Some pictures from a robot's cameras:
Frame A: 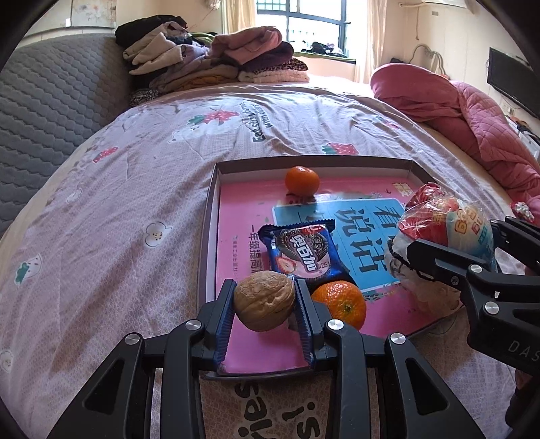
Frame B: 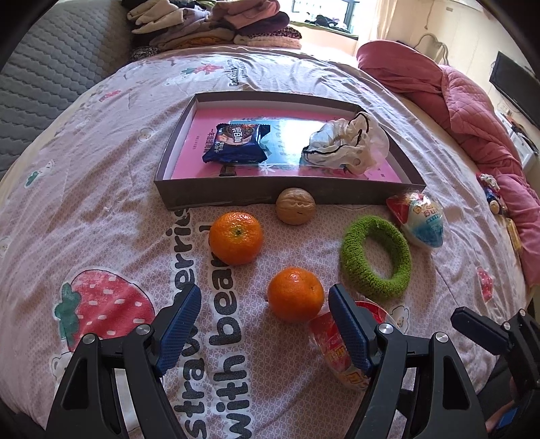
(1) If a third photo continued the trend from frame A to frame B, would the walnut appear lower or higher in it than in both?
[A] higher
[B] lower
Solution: A
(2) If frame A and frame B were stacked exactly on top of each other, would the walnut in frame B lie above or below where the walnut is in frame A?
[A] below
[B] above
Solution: B
